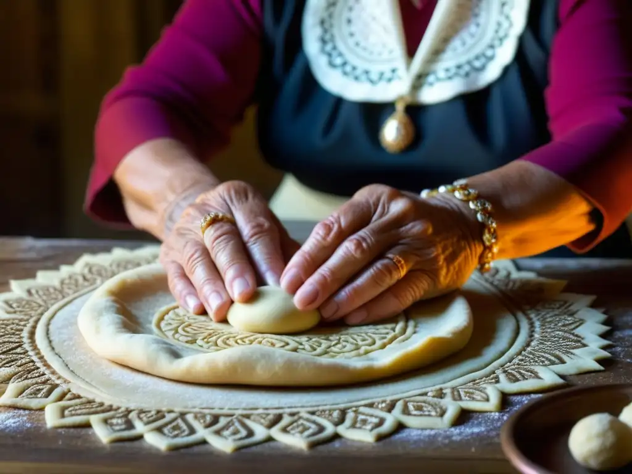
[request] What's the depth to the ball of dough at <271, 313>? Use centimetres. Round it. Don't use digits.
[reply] seventy-six centimetres
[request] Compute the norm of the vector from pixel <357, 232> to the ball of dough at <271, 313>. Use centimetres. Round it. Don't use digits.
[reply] ten centimetres
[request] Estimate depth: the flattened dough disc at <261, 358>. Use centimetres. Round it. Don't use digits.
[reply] sixty-nine centimetres
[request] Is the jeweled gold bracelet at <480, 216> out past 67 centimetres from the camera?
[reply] yes
